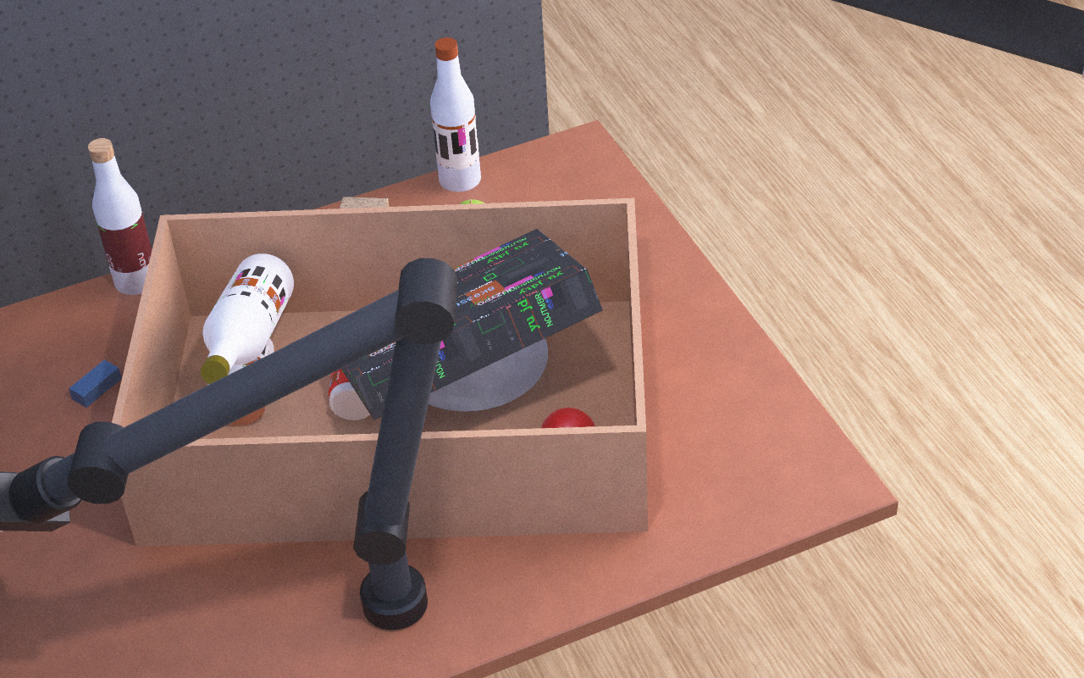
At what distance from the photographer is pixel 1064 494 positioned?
3063 mm

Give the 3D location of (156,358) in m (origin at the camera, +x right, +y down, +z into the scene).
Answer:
(-0.470, 0.023, 2.258)

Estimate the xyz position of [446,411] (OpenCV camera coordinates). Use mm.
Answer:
(-119, 90, 2303)

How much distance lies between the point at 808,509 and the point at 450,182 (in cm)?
75.2

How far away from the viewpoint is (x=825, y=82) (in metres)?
3.90

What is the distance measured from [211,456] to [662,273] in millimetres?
702

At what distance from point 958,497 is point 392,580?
1346mm

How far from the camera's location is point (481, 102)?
2897mm

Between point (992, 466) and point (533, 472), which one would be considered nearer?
point (533, 472)

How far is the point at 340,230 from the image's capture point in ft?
7.70

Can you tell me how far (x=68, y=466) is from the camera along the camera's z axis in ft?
6.08

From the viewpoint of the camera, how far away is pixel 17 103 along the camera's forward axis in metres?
2.56

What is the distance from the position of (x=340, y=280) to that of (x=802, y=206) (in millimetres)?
1450

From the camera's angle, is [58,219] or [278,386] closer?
[278,386]

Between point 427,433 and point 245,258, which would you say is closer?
point 427,433

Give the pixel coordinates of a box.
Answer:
(95,383)

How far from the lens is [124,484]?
1834 mm

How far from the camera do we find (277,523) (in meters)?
2.14
